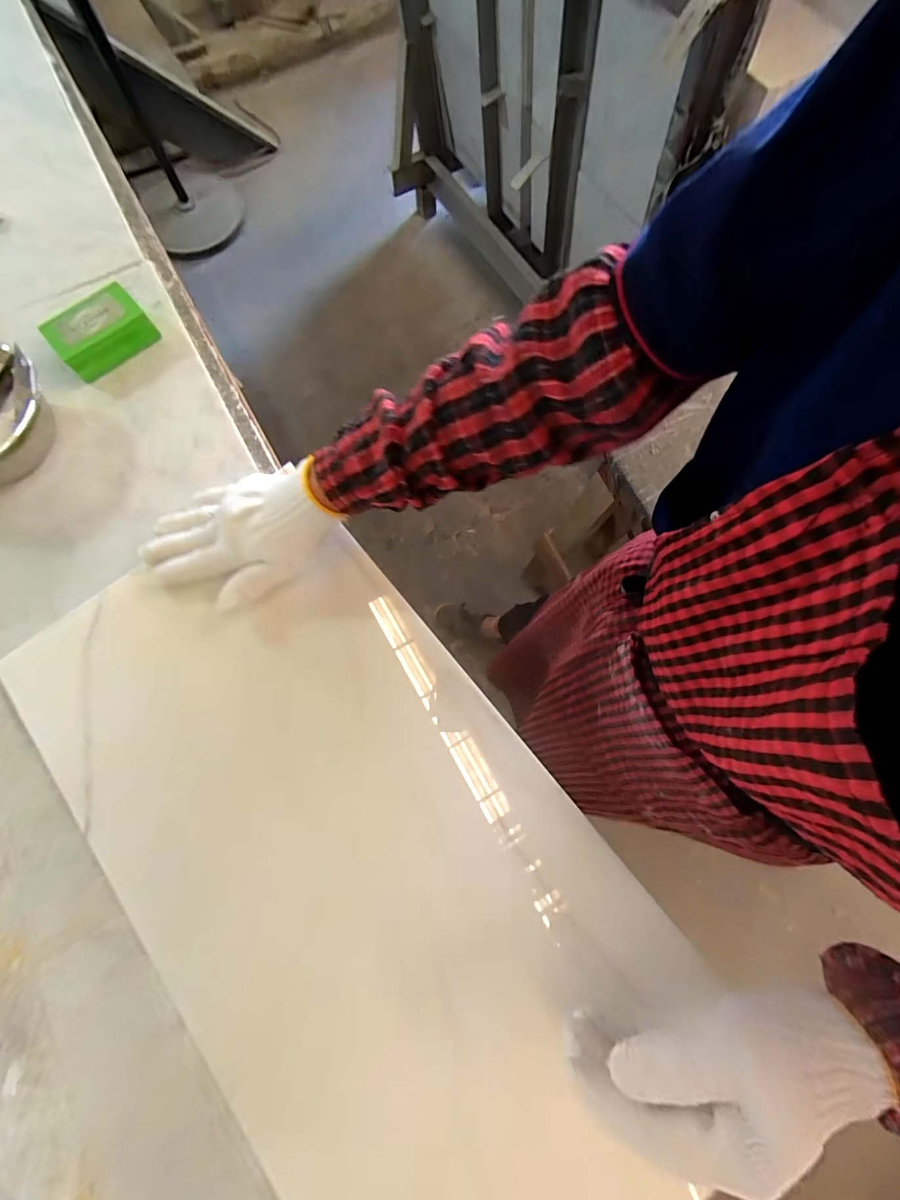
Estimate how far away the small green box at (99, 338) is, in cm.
45.1
